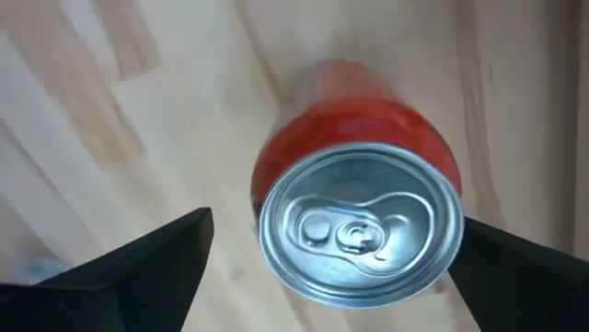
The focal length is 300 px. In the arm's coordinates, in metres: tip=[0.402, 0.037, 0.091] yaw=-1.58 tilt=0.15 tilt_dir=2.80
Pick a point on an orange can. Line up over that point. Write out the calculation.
Orange can: at (358, 226)
Spot straight below the gripper: (324, 220)
Error right in the picture ≈ 0.007 m
Error up in the picture ≈ 0.018 m (measured in the arm's xy plane; from this camera angle, the point appears below the landing spot)
Picture right, in the arm's axes = (cos(yaw), sin(yaw)) = (cos(-1.58), sin(-1.58)) = (-0.009, -1.000)
Picture up, in the arm's axes = (-sin(yaw), cos(yaw)) = (1.000, -0.009)
Move = error right * picture right + error up * picture up = 0.007 * (-0.009, -1.000) + 0.018 * (1.000, -0.009) = (0.018, -0.007) m
Goal = tip + move = (0.402, 0.037) + (0.018, -0.007) = (0.420, 0.030) m
Distance to move = sqrt(0.018^2 + (-0.007)^2) = 0.019 m
Lined up before the move (within 0.02 m)? 0.019 < 0.02, so yes
